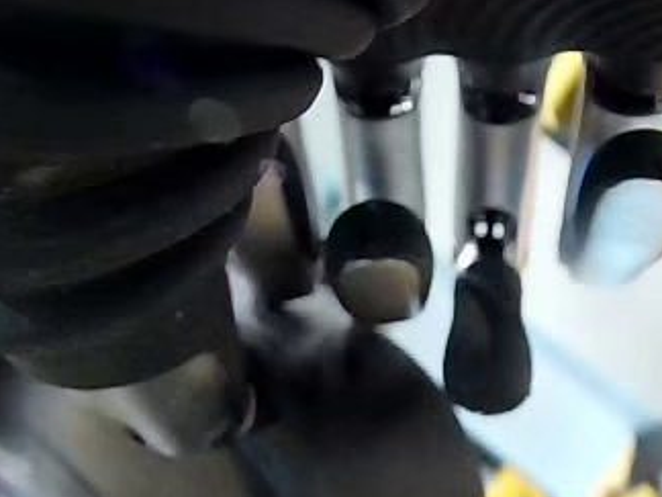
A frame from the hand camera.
1. Does the spot at (117, 260) appear deeper in the image than the spot at (515, 387)? Yes or no?
No.
2. From the camera's point of view, which is nearer: the spot at (309, 99) or the spot at (319, 469)?
The spot at (309, 99).
3. Is it the spot at (538, 86) or the spot at (219, 293) that's closer to the camera?
The spot at (219, 293).
4. Give me the range from the camera to the spot at (150, 262). A rough figure will do.
About 6 centimeters.
5. Q: distance between the spot at (219, 293) and the spot at (538, 86)? A rough figure will do.
About 8 centimeters.
6. What is the distance between the spot at (515, 387) and the spot at (319, 469), measured point to point? A rough figure will do.
About 6 centimeters.
